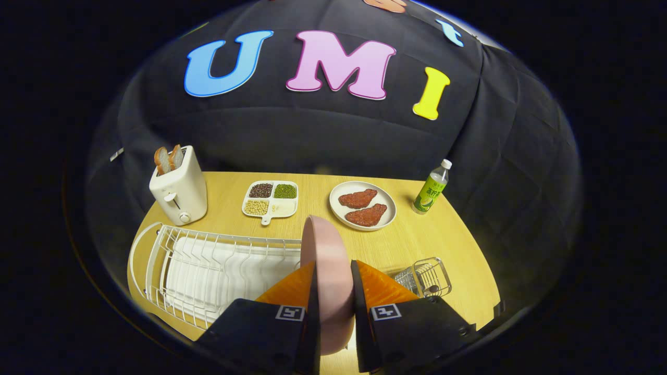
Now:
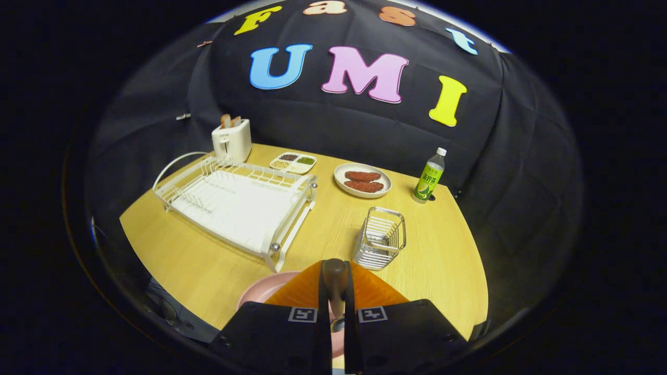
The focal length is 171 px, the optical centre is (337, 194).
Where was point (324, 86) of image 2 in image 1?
[289, 83]
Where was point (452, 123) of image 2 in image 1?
[434, 116]
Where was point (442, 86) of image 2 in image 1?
[428, 78]
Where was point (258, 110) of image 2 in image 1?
[202, 127]
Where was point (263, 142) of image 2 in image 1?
[218, 169]
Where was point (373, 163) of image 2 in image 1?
[358, 172]
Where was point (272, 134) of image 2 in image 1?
[225, 155]
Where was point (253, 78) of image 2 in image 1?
[189, 84]
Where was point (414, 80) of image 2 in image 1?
[399, 73]
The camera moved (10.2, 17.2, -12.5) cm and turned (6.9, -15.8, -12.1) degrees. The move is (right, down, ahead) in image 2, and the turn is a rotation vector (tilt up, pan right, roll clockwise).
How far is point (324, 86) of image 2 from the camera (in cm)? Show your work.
Same point in image 1: (289, 83)
Lens distortion: too large to triangulate
Depth by eye ~ 56.9 cm
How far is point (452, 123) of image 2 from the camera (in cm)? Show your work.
Same point in image 1: (434, 116)
Lens distortion: too large to triangulate
Depth by eye ~ 59.5 cm
